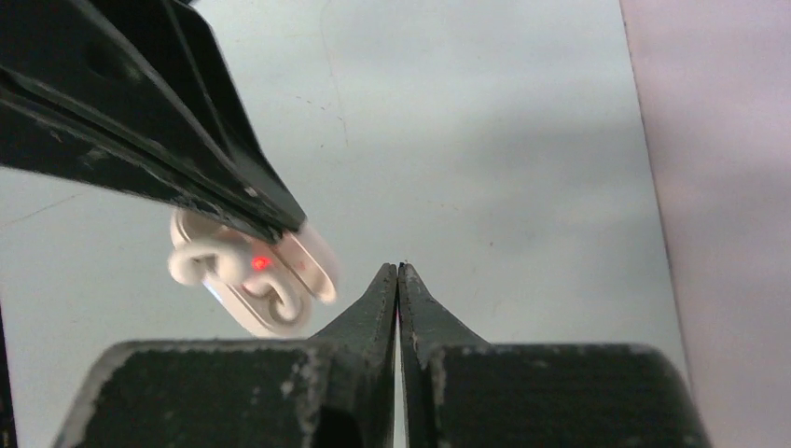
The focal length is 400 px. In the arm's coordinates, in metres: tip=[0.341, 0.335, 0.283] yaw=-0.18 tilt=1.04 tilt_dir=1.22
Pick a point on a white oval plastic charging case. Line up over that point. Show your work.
White oval plastic charging case: at (268, 302)
Where the gripper would land: (326, 275)
Gap right in the picture ≈ -0.046 m
Gap up in the picture ≈ -0.012 m
Picture right, in the arm's axes = (cos(yaw), sin(yaw)) = (cos(-0.18), sin(-0.18)) = (0.984, -0.179)
Picture up, in the arm's axes = (-sin(yaw), cos(yaw)) = (0.179, 0.984)
Move = gap right × picture right + gap up × picture up = -0.046 × (0.984, -0.179) + (-0.012) × (0.179, 0.984) = (-0.047, -0.004) m
Target = tip + move = (0.341, 0.335) + (-0.047, -0.004) = (0.294, 0.331) m
Distance to move = √((-0.047)² + (-0.004)²) = 0.047 m
Lined up already (within 0.02 m)? 0.047 ≥ 0.02, so no
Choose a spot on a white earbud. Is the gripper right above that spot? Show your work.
White earbud: at (215, 257)
Where the gripper would land: (326, 275)
Gap right in the picture ≈ -0.064 m
Gap up in the picture ≈ 0.005 m
Picture right, in the arm's axes = (cos(yaw), sin(yaw)) = (cos(-0.18), sin(-0.18)) = (0.984, -0.179)
Picture up, in the arm's axes = (-sin(yaw), cos(yaw)) = (0.179, 0.984)
Move = gap right × picture right + gap up × picture up = -0.064 × (0.984, -0.179) + 0.005 × (0.179, 0.984) = (-0.062, 0.016) m
Target = tip + move = (0.341, 0.335) + (-0.062, 0.016) = (0.279, 0.351) m
Distance to move = √((-0.062)² + 0.016²) = 0.064 m
Lined up (within 0.02 m)? 0.064 ≥ 0.02, so no
